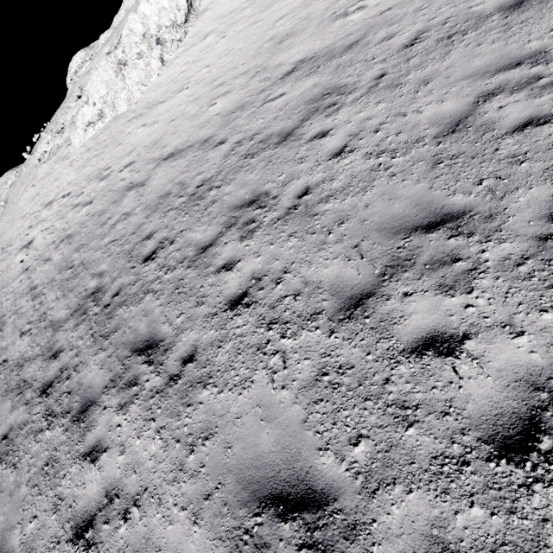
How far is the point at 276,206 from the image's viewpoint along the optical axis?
632 centimetres

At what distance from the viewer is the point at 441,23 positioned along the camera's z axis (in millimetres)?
7258

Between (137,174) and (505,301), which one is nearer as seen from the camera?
(505,301)

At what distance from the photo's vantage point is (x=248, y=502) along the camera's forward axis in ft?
10.7

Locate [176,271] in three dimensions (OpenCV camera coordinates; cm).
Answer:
(-248, -12, 686)

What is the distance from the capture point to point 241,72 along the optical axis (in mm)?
12039

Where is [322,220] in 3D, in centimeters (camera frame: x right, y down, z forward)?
(90, -108, 537)

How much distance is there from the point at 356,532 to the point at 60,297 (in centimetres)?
1107

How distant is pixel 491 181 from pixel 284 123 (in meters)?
5.95

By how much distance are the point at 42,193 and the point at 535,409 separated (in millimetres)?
25665

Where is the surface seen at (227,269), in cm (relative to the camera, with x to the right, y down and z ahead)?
(-104, -16, 591)

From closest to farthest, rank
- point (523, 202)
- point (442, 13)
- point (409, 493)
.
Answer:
1. point (409, 493)
2. point (523, 202)
3. point (442, 13)

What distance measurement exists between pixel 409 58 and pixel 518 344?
24.7 ft

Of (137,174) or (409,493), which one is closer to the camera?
(409,493)

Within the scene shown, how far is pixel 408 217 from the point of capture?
4.48 meters

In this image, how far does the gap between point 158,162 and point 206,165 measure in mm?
3918

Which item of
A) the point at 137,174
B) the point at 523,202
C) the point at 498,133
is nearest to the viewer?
the point at 523,202

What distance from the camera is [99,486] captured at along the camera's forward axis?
4.43m

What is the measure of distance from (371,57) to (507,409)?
9.19 meters

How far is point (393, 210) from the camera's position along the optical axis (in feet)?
15.4

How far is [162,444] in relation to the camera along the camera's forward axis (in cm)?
427

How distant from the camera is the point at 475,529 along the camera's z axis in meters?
2.33

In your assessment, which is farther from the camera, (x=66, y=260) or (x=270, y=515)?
(x=66, y=260)
